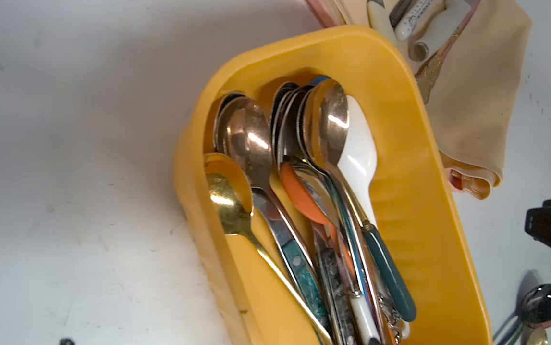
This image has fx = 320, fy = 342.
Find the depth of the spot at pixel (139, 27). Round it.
Close to 19 cm.

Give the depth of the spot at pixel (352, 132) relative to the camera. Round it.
The depth is 24 cm.

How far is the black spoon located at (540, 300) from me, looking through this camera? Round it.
About 41 cm from the camera.

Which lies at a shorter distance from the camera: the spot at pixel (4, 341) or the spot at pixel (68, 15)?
The spot at pixel (4, 341) is nearer the lens.

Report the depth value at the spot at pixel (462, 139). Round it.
About 35 cm from the camera.

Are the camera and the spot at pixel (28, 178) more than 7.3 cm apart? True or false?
true

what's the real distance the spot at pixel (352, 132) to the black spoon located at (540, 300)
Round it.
About 33 cm apart.

